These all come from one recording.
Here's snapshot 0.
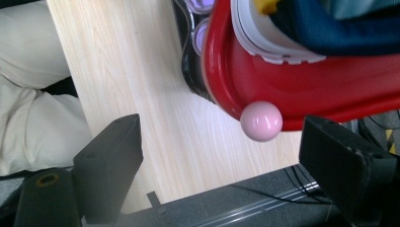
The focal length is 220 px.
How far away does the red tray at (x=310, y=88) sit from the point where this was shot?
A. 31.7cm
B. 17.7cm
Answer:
B
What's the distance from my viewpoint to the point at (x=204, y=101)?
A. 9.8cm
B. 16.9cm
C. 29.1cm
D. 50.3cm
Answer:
D
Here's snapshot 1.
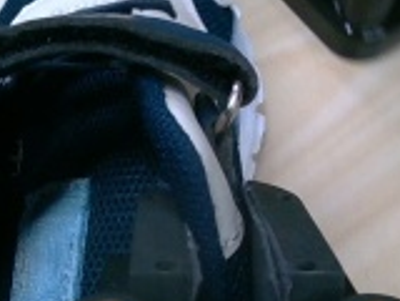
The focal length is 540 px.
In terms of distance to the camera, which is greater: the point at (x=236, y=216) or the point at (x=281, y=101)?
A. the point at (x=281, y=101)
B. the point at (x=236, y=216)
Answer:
A
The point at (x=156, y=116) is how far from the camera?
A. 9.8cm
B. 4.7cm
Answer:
A
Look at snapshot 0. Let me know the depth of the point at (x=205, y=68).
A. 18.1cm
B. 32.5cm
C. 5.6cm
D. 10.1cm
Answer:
A
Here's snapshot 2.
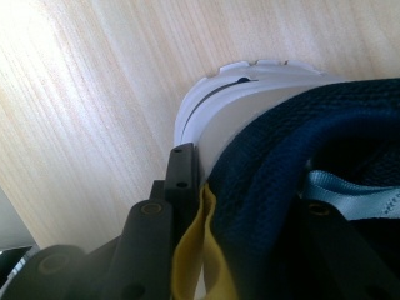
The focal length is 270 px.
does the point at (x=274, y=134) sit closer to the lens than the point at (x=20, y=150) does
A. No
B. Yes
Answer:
B
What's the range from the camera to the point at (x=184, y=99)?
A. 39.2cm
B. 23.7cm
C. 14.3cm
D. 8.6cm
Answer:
C
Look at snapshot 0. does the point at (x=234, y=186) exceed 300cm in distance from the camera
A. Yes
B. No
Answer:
B
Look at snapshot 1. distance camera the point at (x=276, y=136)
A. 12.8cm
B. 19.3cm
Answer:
B
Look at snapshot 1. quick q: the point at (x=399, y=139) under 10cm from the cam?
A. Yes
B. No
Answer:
B
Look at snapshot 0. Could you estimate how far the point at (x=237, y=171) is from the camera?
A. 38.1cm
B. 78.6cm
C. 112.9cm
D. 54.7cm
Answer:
D
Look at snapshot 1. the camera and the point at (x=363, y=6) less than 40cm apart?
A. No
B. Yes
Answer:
B
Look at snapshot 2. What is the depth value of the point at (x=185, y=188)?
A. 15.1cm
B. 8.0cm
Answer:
B
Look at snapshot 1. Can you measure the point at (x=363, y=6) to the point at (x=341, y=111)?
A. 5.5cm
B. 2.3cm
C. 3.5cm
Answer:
C
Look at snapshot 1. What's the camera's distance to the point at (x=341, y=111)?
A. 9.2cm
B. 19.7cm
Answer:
B
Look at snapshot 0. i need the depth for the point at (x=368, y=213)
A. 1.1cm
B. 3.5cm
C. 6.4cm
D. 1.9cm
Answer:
C
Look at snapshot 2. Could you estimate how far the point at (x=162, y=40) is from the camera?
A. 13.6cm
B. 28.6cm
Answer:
A
